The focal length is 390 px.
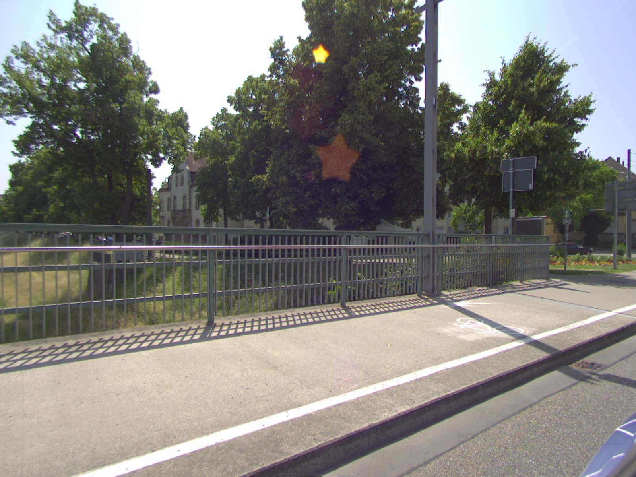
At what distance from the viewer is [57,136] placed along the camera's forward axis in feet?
95.8

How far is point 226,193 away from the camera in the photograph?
104 feet

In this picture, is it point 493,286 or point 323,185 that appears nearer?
point 493,286

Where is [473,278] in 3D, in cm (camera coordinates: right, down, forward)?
(405, 100, 1037)

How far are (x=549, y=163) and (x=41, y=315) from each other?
109 ft

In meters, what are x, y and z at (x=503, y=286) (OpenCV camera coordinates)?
(4.64, 1.14, 9.95)

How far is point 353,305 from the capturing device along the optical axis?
14667 mm

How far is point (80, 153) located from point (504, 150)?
1190 inches

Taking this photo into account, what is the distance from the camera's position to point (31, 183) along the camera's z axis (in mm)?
78265

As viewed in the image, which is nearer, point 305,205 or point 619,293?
point 619,293

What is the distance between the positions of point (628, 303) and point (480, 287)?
2802mm

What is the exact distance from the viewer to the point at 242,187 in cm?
2550

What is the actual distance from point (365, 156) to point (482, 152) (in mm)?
6607

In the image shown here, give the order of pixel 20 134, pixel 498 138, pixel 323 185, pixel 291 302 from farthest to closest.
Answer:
pixel 20 134
pixel 323 185
pixel 291 302
pixel 498 138

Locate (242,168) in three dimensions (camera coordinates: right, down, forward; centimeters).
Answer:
(-591, -525, 3075)

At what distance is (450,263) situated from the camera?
31.7 feet

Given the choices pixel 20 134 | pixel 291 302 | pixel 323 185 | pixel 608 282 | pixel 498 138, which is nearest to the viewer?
pixel 608 282

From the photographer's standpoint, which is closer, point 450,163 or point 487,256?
point 487,256

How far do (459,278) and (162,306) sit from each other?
18264 millimetres

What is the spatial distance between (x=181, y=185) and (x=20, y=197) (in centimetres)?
4180

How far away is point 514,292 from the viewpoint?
8949 millimetres

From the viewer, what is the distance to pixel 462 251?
979cm

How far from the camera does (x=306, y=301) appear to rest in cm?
1660
